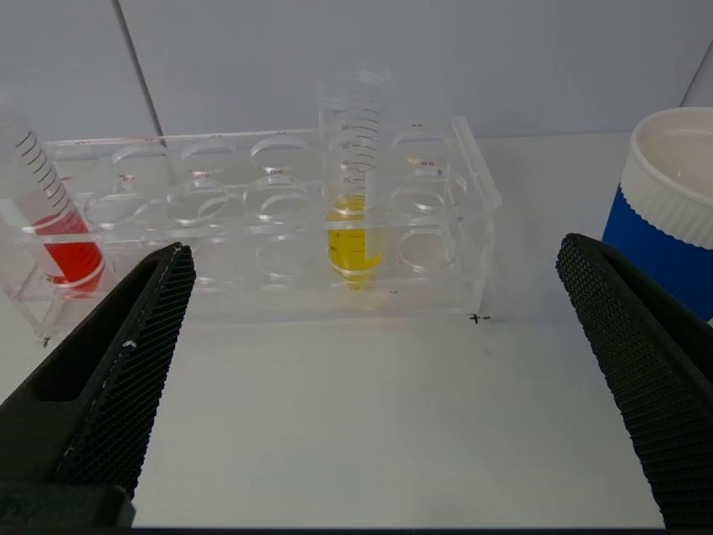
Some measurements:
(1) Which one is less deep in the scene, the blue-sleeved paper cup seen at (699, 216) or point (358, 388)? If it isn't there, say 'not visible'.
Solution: I'd say the blue-sleeved paper cup seen at (699, 216).
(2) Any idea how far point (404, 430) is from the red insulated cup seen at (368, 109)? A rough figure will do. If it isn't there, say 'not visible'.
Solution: not visible
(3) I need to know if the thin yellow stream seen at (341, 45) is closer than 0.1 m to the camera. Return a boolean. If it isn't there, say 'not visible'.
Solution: not visible
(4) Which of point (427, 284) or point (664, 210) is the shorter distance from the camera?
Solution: That's point (664, 210).
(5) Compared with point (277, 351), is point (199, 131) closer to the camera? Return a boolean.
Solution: False
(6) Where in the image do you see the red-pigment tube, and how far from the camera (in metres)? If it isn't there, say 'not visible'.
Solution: (38, 208), 0.21 m
